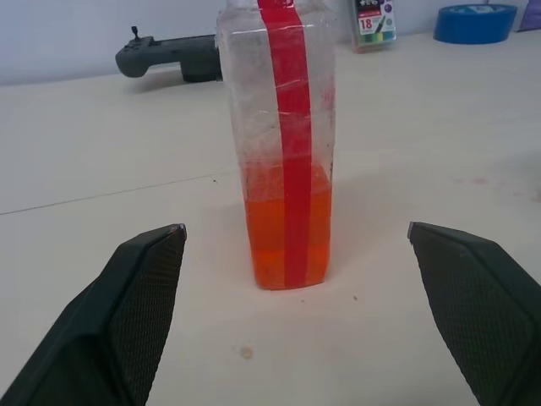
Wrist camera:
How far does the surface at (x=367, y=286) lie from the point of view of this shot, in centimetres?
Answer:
around 18.1 centimetres
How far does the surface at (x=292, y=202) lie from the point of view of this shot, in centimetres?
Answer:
around 15.8 centimetres
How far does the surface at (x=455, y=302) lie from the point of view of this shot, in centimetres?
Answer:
around 7.9 centimetres
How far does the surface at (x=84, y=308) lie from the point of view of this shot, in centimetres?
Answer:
around 6.1 centimetres
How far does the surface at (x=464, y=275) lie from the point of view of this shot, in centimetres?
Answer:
around 7.6 centimetres
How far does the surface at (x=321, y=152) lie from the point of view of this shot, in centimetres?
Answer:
around 14.9 centimetres
